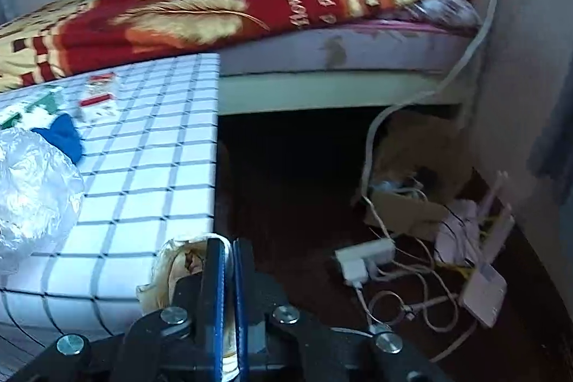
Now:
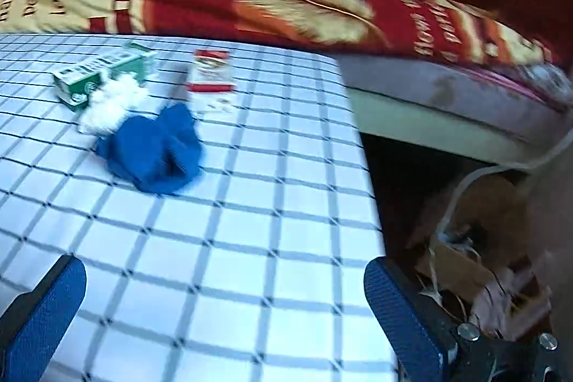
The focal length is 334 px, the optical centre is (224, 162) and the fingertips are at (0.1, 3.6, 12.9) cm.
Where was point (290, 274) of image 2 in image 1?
[124, 233]
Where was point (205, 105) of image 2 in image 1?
[95, 114]
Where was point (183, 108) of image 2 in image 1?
[66, 116]
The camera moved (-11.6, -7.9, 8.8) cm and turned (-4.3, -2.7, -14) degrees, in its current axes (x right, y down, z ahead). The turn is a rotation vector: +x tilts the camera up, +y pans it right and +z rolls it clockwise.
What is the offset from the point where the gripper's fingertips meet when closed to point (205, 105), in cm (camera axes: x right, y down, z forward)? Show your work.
In image 1: (95, 114)
Lens distortion: too large to triangulate
Depth ≈ 35.9 cm
Right of the camera = (x - centre x) * depth / focal length = (205 - 224) * 35.9 / 334 = -2.0 cm
Down from the camera = (y - centre y) * depth / focal length = (105 - 162) * 35.9 / 334 = -6.1 cm
Offset = (right, down, depth) - fingertips = (-2.0, -6.1, 35.9) - (0.1, 3.6, 12.9) = (-2.1, -9.7, 23.0) cm
Between the fingers? no
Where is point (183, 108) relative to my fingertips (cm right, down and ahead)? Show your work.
In image 1: (66, 116)
Lens distortion: too large to triangulate
Depth ≈ 27.7 cm
Right of the camera = (x - centre x) * depth / focal length = (183 - 224) * 27.7 / 334 = -3.4 cm
Down from the camera = (y - centre y) * depth / focal length = (108 - 162) * 27.7 / 334 = -4.5 cm
Offset = (right, down, depth) - fingertips = (-3.4, -4.5, 27.7) - (0.1, 3.6, 12.9) = (-3.5, -8.1, 14.8) cm
Between the fingers? no
